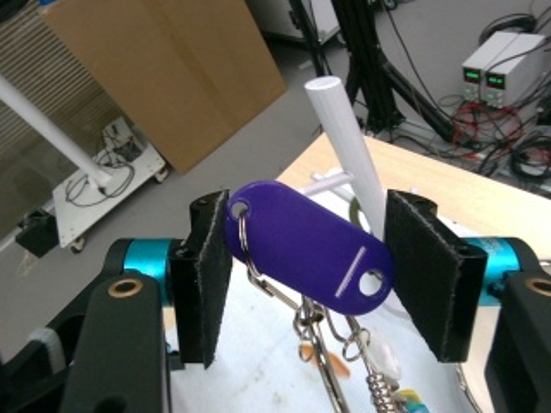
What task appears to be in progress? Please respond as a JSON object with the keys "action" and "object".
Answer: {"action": "holding between gripper jaws", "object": "purple key tag with a metal ring"}
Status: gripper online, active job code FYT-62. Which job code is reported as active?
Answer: The active job code is FYT-62.
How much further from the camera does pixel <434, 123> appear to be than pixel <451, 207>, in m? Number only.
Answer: 0.849
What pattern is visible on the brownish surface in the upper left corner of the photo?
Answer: The surface has a pattern of narrow parallel lines, resembling slats.
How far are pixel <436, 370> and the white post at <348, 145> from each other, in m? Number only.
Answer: 0.232
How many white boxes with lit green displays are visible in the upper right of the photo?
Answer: Two boxes
